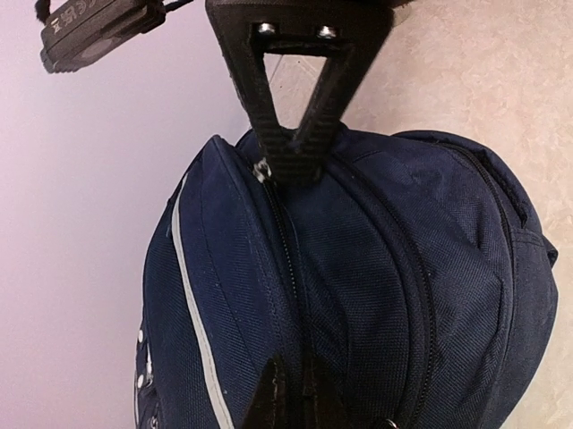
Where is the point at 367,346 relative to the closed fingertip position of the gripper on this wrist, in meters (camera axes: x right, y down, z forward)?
(0.026, -0.006, 0.005)

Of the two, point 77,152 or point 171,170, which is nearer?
point 77,152

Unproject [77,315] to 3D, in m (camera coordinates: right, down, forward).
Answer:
(-0.379, 0.182, 0.465)

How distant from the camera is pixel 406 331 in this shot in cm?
9.7

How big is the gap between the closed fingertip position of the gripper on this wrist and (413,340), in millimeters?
42

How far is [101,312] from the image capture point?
495mm

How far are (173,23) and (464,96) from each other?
592 mm

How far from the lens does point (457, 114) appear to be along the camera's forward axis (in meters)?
0.307

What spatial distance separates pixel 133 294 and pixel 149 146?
0.935ft

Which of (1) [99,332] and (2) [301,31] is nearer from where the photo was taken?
(2) [301,31]

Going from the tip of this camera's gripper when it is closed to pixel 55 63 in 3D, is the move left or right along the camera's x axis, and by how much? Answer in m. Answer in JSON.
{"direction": "left", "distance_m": 0.092}

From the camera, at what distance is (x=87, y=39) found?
0.295 feet

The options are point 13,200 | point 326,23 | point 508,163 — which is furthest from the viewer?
point 13,200

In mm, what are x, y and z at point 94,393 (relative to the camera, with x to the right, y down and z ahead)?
(-377, 350, 469)

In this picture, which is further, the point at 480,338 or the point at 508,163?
the point at 508,163

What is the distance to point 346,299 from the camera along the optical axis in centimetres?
11.0

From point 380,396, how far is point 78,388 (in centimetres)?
62.2

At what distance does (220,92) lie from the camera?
0.657 meters

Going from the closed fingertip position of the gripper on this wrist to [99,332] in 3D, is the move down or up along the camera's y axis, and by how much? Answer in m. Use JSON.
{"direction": "down", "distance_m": 0.169}

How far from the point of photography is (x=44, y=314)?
1.388 ft

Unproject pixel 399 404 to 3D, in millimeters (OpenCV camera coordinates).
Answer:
(38, 65, 90)

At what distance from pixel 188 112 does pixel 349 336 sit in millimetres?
610

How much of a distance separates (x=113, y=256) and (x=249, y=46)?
53.4 centimetres

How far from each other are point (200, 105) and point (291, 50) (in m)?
0.576

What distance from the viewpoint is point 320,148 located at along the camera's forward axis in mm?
121

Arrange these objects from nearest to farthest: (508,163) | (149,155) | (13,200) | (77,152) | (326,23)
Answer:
(326,23) → (508,163) → (13,200) → (77,152) → (149,155)

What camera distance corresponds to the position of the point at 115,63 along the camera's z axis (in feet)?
1.637
